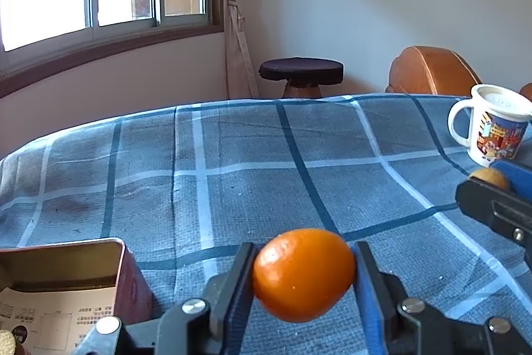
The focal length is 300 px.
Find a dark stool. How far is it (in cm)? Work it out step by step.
Location: (302, 75)
Endpoints: (260, 77), (342, 78)
Size in the image = √((342 - 260)² + (78 - 77)²) = 82 px
True size ≈ 56.6 cm
Depth = focal length · true size / size in the image = 300 · 56.6 / 82 = 207.1 cm
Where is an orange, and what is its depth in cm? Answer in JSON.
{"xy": [305, 268], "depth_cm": 9.5}
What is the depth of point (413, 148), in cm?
37.1
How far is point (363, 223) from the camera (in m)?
0.254
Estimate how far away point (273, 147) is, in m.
0.328
